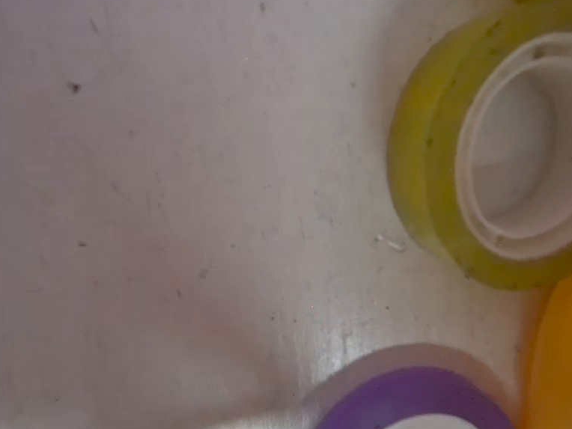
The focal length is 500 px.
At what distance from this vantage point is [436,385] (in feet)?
0.355

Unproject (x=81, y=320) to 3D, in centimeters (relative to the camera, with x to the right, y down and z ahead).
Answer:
(-4.0, 2.0, 9.6)

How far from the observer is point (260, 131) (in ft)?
0.317

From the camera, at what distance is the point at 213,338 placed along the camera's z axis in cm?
10.1

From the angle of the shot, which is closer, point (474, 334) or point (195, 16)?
point (195, 16)

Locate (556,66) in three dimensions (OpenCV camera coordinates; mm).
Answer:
(47, -23, 91)

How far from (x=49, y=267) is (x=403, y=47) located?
0.077m

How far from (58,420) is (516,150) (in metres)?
0.107

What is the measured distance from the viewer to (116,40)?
0.090m

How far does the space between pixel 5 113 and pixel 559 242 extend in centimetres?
10.1

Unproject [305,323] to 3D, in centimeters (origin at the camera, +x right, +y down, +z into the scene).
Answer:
(0.4, 2.2, 10.4)

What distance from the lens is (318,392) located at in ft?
0.353

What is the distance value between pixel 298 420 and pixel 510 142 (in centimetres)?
7.1

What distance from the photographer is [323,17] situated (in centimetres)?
9.5

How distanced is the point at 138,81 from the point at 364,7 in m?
0.042

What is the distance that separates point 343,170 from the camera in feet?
0.330

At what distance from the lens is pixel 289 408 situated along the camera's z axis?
107 millimetres

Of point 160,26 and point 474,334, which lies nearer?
point 160,26

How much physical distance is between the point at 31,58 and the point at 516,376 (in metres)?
0.118

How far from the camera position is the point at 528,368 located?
0.117 m
